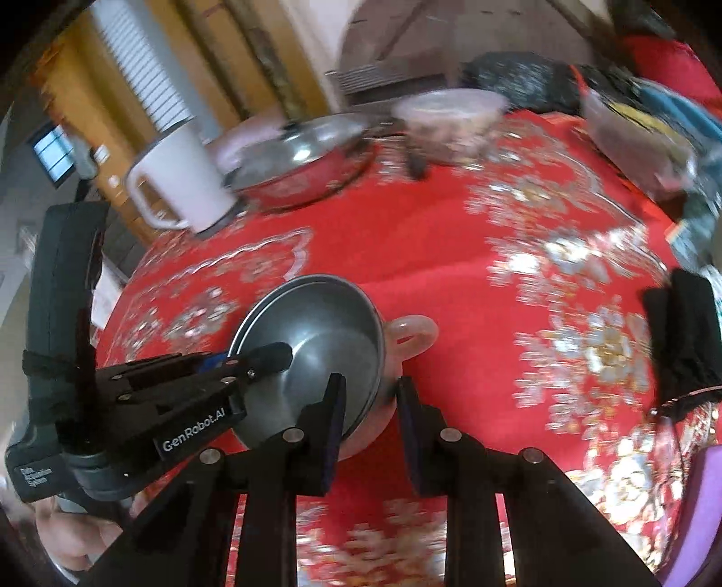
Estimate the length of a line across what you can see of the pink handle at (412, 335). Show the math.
Actual size ~ 2.3 cm
Edges: (404, 316), (420, 353)
Apparent size = sqrt((420 - 404)**2 + (353 - 316)**2) = 40 px
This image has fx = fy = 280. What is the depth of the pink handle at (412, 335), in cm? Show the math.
Depth = focal length * actual size / apparent size = 280 * 2.3 / 40 = 16.1 cm
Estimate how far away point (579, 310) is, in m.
0.18
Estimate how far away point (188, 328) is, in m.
0.34
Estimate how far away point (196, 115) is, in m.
0.75
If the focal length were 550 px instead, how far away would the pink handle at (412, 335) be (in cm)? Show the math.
Depth = focal length * actual size / apparent size = 550 * 2.3 / 40 = 31.6 cm
